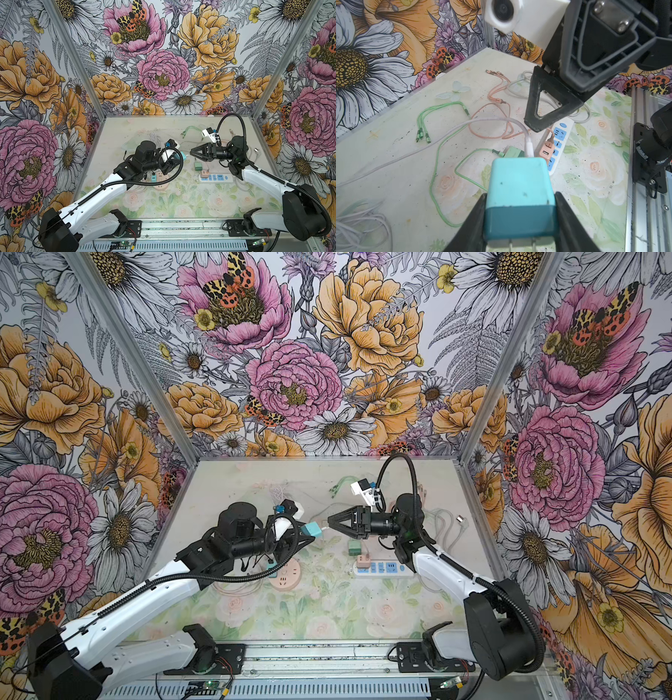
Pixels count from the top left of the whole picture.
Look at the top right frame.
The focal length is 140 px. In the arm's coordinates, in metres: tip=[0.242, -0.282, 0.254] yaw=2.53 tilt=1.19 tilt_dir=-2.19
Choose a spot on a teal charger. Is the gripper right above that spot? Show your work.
Teal charger: at (519, 192)
Where the gripper would land: (519, 203)
Error right in the picture ~ -0.001 m
Error up in the picture ~ 0.001 m
Picture right, in the arm's axes = (cos(yaw), sin(yaw)) = (cos(2.53), sin(2.53)) = (-0.819, 0.574)
Picture up, in the arm's axes = (-sin(yaw), cos(yaw)) = (-0.574, -0.819)
Move = error right * picture right + error up * picture up = -0.001 * (-0.819, 0.574) + 0.001 * (-0.574, -0.819) = (0.000, -0.001) m
New position = tip + move = (0.242, -0.282) + (0.000, -0.001) = (0.242, -0.283) m
Distance to move = sqrt(0.000**2 + (-0.001)**2) = 0.001 m
Lined up (within 0.02 m)? 0.001 < 0.02, so yes
